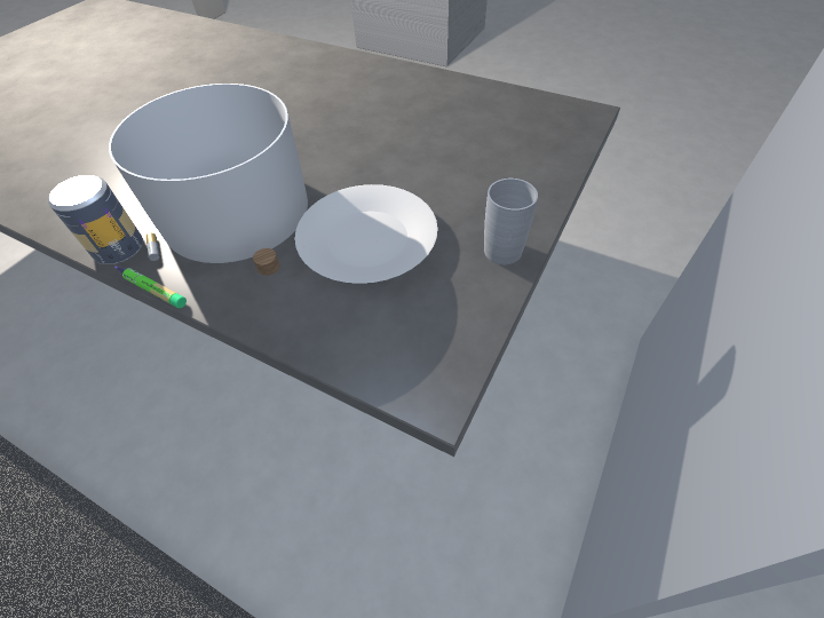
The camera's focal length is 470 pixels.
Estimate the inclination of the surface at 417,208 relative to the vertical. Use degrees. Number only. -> 68
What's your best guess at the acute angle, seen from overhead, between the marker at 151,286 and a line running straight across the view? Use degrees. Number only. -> 31
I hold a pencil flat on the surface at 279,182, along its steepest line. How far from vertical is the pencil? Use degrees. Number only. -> 1
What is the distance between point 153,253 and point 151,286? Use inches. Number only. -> 3
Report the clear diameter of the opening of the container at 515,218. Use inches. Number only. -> 2
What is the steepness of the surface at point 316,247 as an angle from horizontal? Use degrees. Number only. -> 22
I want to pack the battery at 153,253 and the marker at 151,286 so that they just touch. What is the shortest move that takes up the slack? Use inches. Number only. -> 1
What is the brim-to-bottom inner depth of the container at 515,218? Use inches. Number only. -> 4
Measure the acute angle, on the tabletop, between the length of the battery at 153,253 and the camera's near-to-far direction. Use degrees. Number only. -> 21
